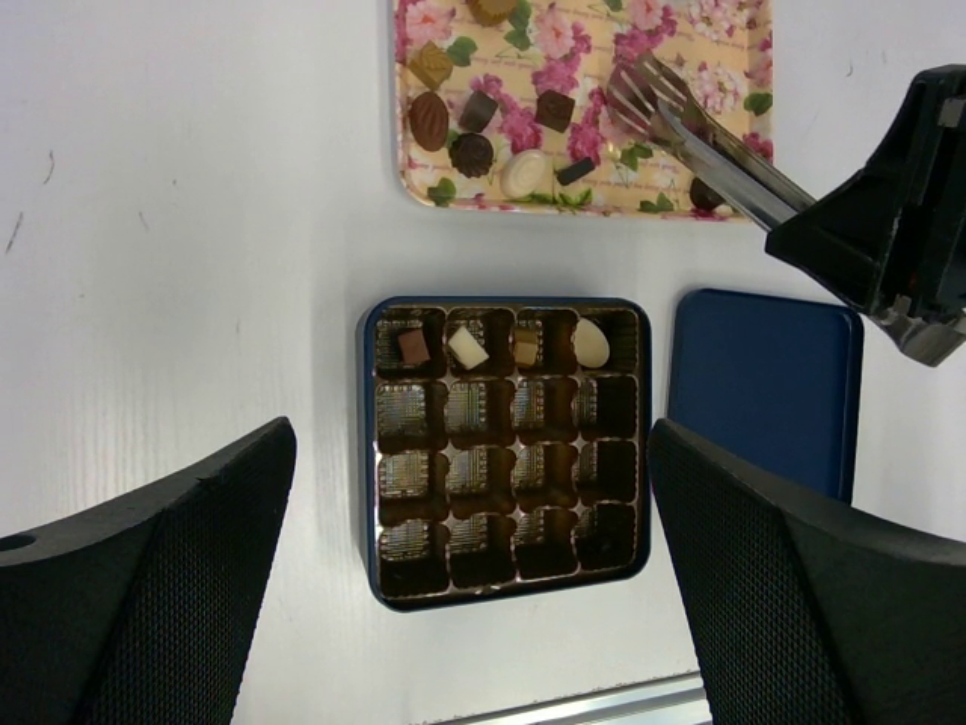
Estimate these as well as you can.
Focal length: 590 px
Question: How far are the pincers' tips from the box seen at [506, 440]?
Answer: About 24.0 centimeters.

